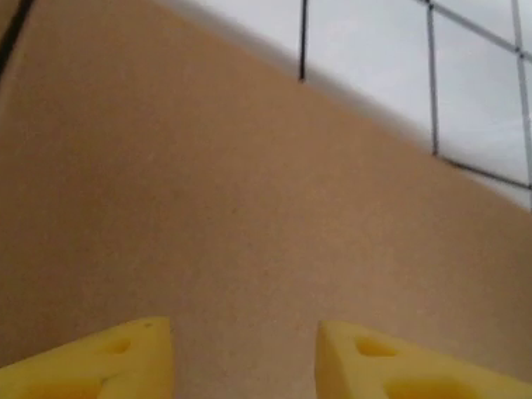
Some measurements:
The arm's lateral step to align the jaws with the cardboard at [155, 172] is 2.7cm left.
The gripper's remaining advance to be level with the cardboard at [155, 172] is 8.6cm.
